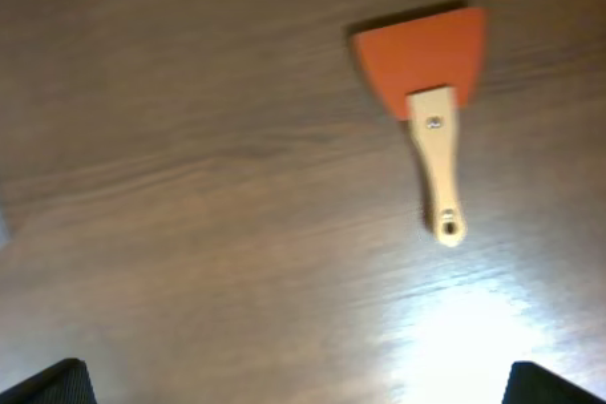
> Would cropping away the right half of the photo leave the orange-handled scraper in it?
no
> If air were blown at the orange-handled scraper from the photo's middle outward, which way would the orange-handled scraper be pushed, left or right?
right
